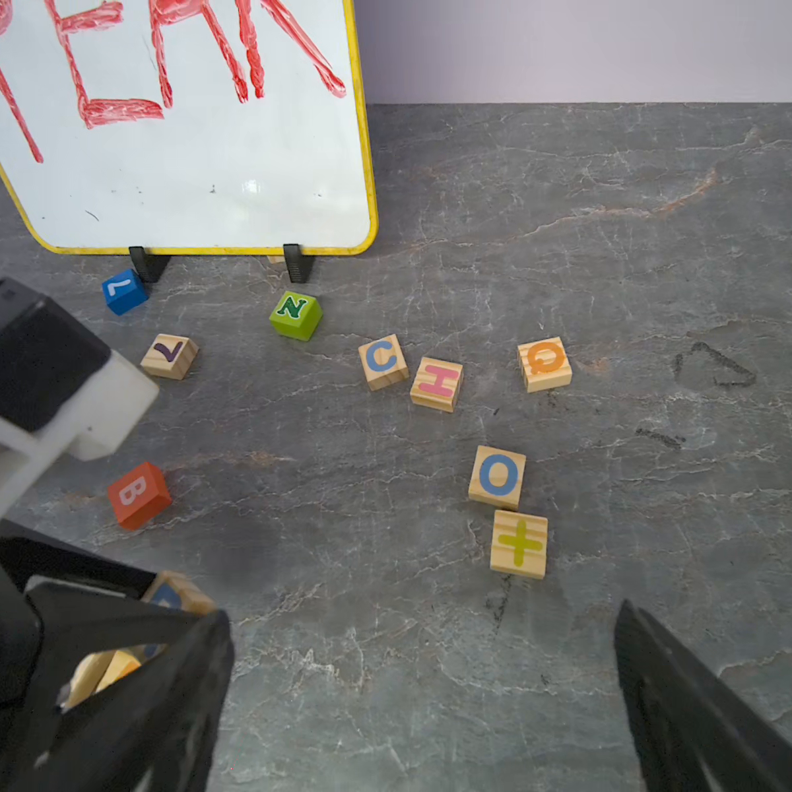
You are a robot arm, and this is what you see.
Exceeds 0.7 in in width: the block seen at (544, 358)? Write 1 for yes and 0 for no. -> 1
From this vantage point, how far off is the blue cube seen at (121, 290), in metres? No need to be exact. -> 0.39 m.
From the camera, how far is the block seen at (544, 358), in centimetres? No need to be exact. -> It's 30 cm away.
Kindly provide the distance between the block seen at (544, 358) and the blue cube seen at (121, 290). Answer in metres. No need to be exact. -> They're about 0.36 m apart.
